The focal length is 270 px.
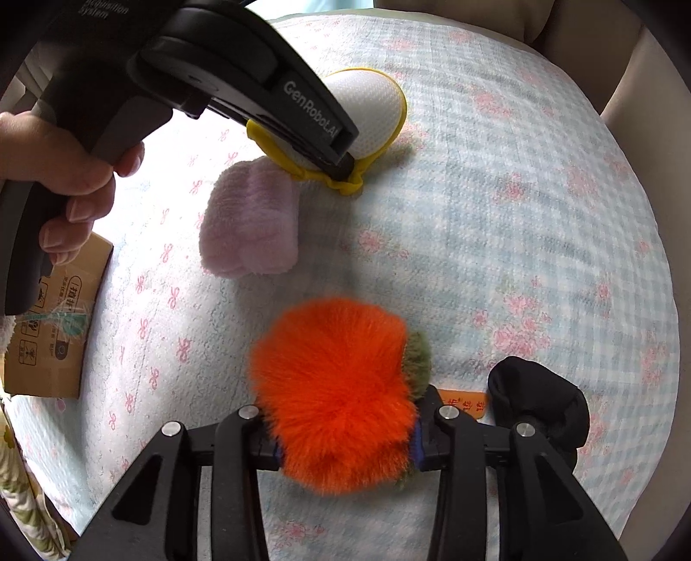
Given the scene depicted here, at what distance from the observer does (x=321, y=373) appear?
8.4 cm

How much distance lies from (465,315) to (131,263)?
26.0 centimetres

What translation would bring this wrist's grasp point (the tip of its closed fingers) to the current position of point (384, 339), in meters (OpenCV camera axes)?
(0.012, -0.021, -0.039)

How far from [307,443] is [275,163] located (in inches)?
4.95

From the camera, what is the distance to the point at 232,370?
14.2 cm

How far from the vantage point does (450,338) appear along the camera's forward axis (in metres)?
0.13

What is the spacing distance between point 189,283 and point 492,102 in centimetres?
30.5

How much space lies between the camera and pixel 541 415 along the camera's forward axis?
86 millimetres

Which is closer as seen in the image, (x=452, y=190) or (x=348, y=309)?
(x=348, y=309)

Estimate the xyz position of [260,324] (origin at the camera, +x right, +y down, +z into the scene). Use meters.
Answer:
(-0.049, 0.017, 0.147)

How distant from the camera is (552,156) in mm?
153

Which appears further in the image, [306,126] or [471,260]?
[471,260]

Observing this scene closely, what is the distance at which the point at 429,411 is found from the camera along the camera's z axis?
81mm

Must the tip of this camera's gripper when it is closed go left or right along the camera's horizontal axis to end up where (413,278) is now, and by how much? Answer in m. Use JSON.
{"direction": "right", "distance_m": 0.035}

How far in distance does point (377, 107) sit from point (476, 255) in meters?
0.11

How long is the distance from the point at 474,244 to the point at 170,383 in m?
0.21

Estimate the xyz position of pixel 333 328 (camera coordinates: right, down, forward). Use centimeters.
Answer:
(-0.5, 1.2, 9.5)

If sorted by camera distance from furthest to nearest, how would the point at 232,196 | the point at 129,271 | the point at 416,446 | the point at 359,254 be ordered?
the point at 129,271, the point at 359,254, the point at 232,196, the point at 416,446

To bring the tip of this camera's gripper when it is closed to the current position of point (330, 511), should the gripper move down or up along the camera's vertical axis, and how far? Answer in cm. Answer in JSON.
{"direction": "down", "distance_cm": 8.4}

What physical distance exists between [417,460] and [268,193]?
131mm

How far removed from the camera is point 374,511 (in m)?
0.11

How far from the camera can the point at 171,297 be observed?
6.32 inches

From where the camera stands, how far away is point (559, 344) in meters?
0.12

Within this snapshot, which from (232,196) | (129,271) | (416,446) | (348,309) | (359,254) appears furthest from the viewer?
(129,271)

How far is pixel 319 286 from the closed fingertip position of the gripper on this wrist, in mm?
49

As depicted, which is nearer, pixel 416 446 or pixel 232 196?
pixel 416 446

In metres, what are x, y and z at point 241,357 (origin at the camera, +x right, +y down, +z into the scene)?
(-0.061, 0.036, 0.143)
